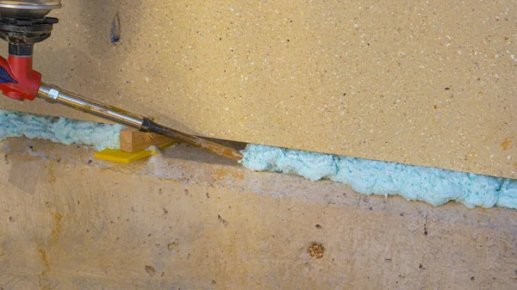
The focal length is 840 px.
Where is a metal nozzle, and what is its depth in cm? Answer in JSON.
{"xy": [130, 120], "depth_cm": 74.8}
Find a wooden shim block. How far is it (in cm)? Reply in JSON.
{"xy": [140, 140], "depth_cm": 80.4}
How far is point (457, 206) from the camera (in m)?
0.750
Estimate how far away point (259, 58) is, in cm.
75.4
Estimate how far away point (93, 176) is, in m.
0.815
